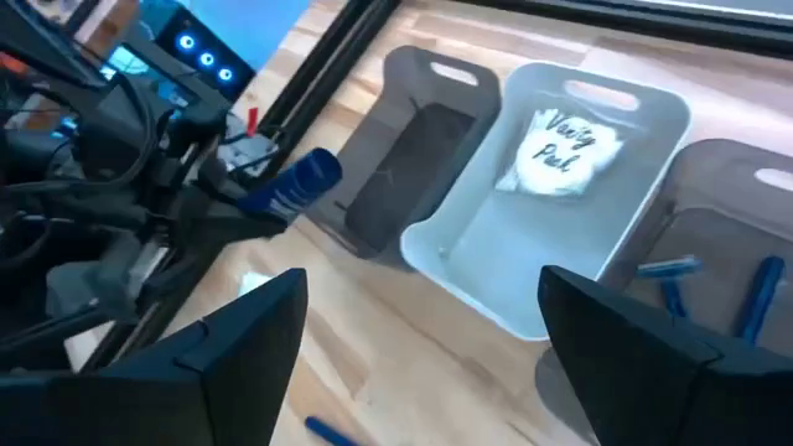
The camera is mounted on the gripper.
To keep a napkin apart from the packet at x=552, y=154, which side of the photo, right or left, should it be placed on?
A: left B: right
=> A
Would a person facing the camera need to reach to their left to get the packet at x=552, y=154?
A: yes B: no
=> A
